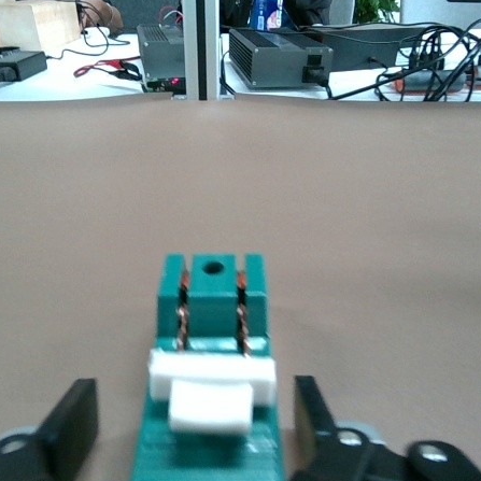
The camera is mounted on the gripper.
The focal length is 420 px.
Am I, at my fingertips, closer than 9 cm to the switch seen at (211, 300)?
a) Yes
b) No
a

